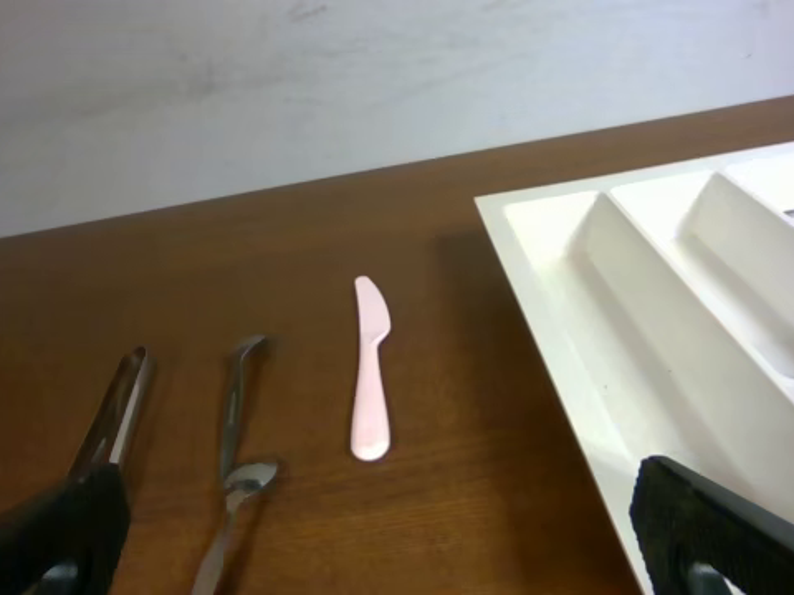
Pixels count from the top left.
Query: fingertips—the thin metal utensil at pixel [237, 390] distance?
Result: Something like 0.274 m.
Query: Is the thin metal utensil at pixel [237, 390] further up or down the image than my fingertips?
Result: In the image, the thin metal utensil at pixel [237, 390] appears further up.
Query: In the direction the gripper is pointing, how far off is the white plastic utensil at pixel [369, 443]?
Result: 0.162 m along the approach axis.
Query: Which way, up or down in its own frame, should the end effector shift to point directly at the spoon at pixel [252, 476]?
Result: In the end effector's frame, pointing straight at the spoon at pixel [252, 476] requires the gripper to move down.
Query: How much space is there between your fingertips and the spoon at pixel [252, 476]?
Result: It's 0.218 m.
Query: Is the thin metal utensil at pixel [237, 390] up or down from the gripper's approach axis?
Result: In the tool frame, the vertical direction toward the thin metal utensil at pixel [237, 390] is down.
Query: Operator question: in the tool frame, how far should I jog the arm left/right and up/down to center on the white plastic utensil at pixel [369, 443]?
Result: Go 0.008 m to the left and 0.132 m down.
